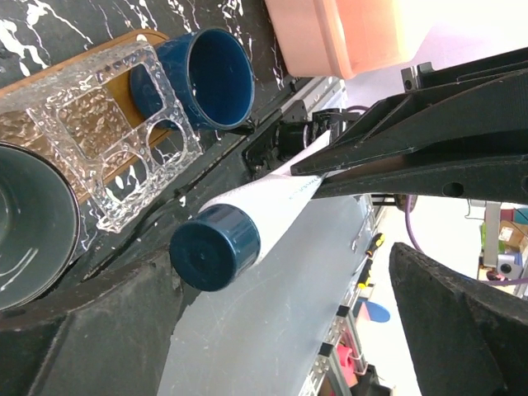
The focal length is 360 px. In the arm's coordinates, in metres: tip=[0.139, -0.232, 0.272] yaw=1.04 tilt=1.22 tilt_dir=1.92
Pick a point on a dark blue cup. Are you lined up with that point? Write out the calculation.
Dark blue cup: pixel (203, 58)
Where the gripper would land if lowered vertically: (3, 212)
Offset right in the image: about 0.148 m
Offset up in the image: about 0.147 m
Image right, in the arm's axes = (cos(yaw), sin(yaw)) = (cos(1.04), sin(1.04)) = (0.506, 0.862)
Image up, in the arm's axes = (-sin(yaw), cos(yaw)) = (-0.862, 0.506)
Move = offset right * image right + offset up * image up = 0.148 * (0.506, 0.862) + 0.147 * (-0.862, 0.506) = (-0.052, 0.202) m
Goal = tip + move = (0.139, -0.232) + (-0.052, 0.202) = (0.087, -0.030) m
Distance to move = sqrt((-0.052)^2 + 0.202^2) = 0.209 m
Lined up (within 0.02 m)? 0.209 >= 0.02, so no
